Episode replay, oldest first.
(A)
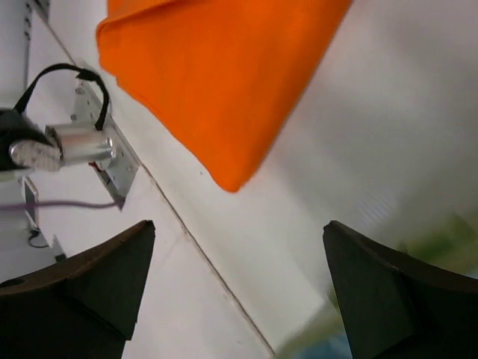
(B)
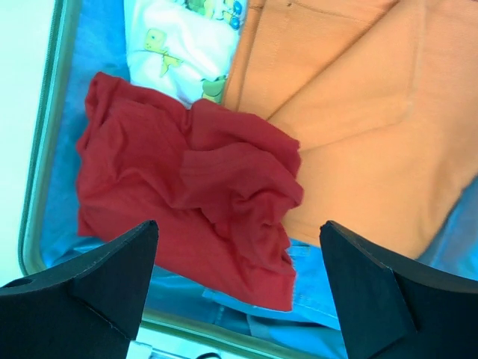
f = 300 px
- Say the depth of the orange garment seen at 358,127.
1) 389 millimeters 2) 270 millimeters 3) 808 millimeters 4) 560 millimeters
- 2) 270 millimeters
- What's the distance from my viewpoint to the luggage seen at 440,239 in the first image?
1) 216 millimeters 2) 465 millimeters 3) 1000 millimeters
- 1) 216 millimeters
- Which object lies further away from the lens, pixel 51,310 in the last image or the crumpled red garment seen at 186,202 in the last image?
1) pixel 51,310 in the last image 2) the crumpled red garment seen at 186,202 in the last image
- 2) the crumpled red garment seen at 186,202 in the last image
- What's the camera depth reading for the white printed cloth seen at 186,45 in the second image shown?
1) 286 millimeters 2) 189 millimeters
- 1) 286 millimeters
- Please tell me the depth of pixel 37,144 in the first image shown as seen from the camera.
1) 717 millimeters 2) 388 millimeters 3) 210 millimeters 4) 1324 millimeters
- 2) 388 millimeters
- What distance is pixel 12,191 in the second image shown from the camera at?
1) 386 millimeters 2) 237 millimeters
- 1) 386 millimeters
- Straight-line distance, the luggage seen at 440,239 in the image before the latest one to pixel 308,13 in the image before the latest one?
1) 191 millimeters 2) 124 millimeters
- 1) 191 millimeters
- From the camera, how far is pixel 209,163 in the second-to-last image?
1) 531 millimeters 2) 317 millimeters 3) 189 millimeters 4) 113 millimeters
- 2) 317 millimeters
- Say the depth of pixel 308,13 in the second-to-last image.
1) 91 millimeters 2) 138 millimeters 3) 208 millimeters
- 3) 208 millimeters
